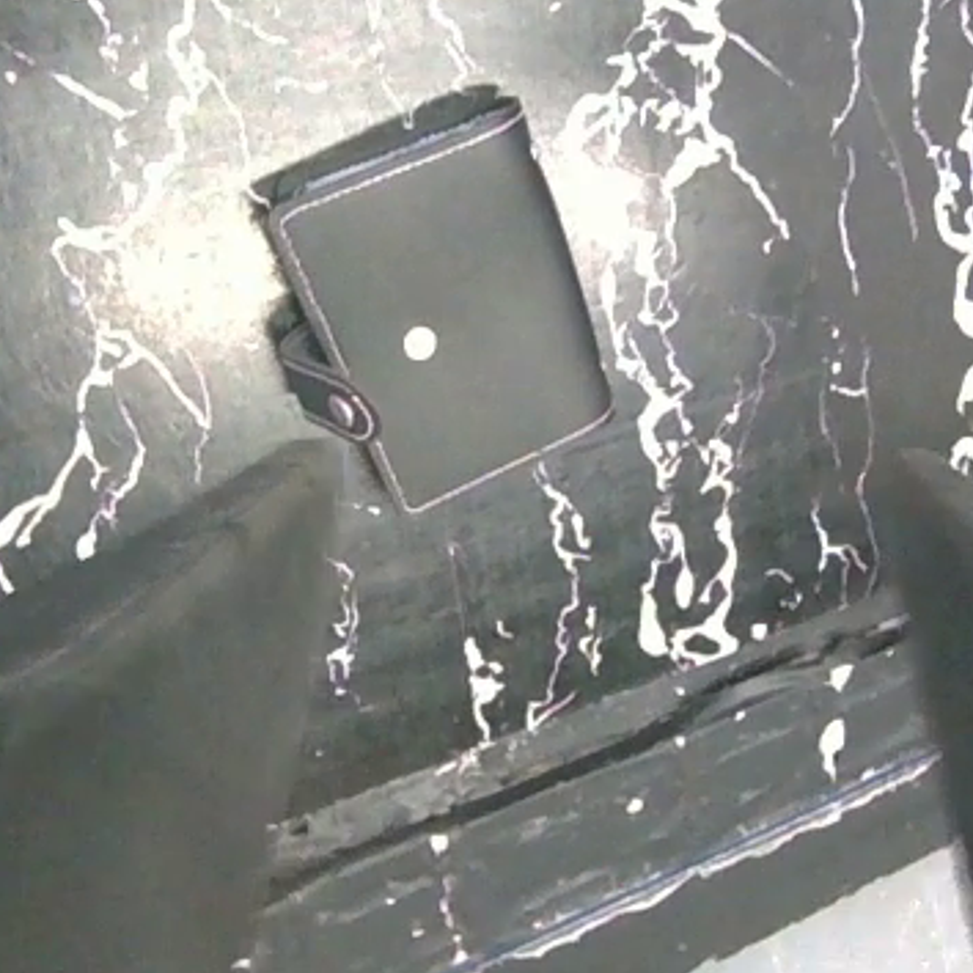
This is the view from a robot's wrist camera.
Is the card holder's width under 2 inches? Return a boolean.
false

